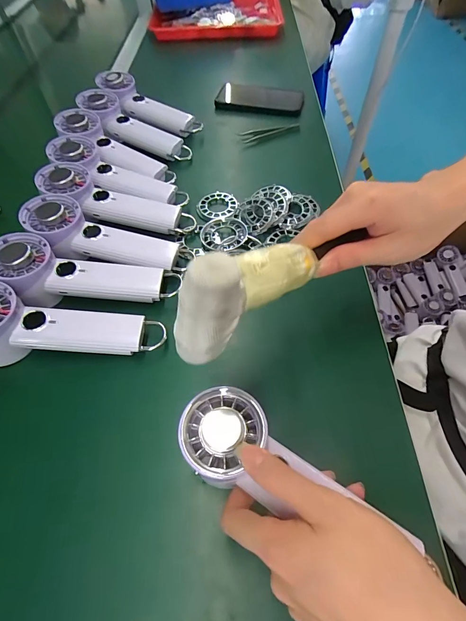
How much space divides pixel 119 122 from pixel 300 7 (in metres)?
1.456

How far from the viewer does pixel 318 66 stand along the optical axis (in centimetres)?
164.5

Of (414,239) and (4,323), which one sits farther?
(4,323)

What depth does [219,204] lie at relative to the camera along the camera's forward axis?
18.47 inches

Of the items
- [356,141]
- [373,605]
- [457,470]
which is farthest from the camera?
[356,141]

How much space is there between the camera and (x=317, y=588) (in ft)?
0.543

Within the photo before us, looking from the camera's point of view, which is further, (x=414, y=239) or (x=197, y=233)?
(x=197, y=233)

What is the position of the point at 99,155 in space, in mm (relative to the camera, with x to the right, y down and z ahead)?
(-188, -217, 458)

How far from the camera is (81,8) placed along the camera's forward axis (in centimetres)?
206.1

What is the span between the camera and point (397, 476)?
26.6 cm

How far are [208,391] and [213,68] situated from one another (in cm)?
93.5

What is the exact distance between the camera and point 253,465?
0.677ft

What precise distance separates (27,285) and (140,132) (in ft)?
1.099

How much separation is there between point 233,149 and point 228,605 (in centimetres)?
57.8

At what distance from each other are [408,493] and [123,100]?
0.660 meters

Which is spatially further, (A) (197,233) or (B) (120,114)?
(B) (120,114)

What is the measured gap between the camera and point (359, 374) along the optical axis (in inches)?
12.20

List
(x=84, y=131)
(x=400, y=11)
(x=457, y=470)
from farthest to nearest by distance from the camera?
1. (x=400, y=11)
2. (x=84, y=131)
3. (x=457, y=470)

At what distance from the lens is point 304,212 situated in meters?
0.433

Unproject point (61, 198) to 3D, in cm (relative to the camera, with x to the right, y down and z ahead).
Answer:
(-19.9, -13.1, 37.9)

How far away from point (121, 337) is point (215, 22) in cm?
96.9

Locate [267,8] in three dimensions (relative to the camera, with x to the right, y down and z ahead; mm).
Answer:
(109, -945, 1023)

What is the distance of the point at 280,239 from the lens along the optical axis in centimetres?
41.5
